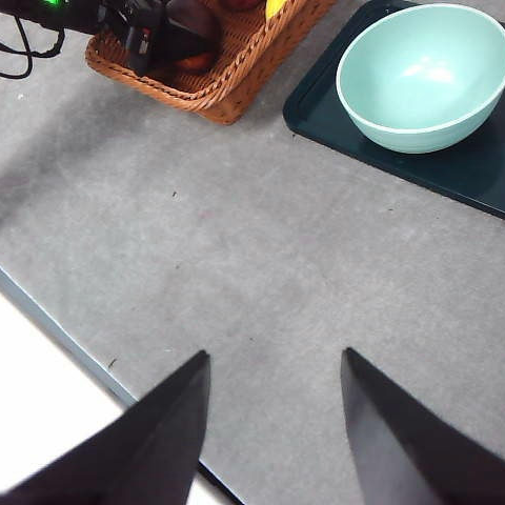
Ignoring sideways offset, the wicker basket at (257, 44) is ahead of the fingertips along the gripper's pointing direction by 33.1 cm.
Ignoring sideways offset, the bowl at (423, 76) is ahead of the fingertips along the gripper's pointing direction by 31.0 cm.
In this camera frame, the fingers aim at the bowl at (423, 76) once they move up.
In the plane normal to the approach direction, the tool must move to align with the wicker basket at (257, 44) by 1.4 cm to the left and 8.9 cm up.
Laterally, the bowl at (423, 76) lies away from the gripper tips by 12.2 cm to the right.
